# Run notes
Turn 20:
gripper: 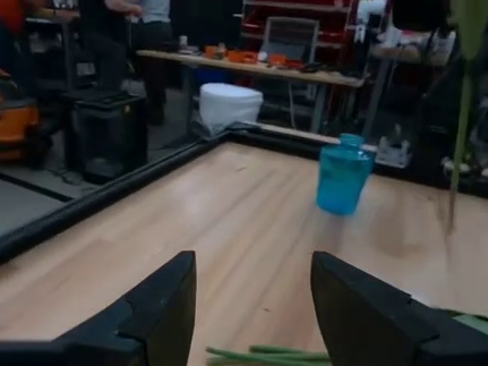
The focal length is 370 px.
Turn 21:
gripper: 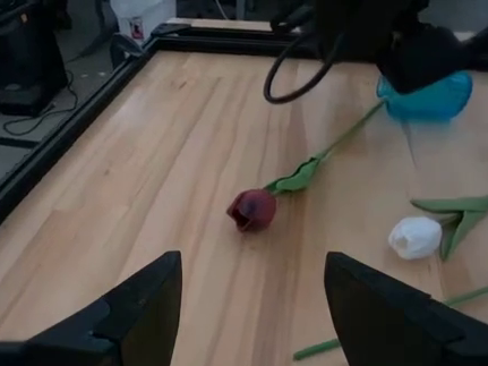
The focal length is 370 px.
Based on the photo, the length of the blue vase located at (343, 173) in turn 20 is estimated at 105 mm.
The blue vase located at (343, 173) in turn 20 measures 62 mm across.
